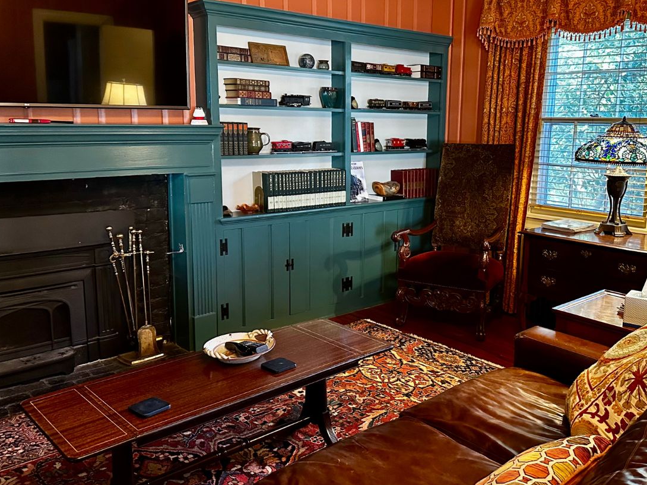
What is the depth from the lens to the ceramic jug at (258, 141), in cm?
418.0
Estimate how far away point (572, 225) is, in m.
4.203
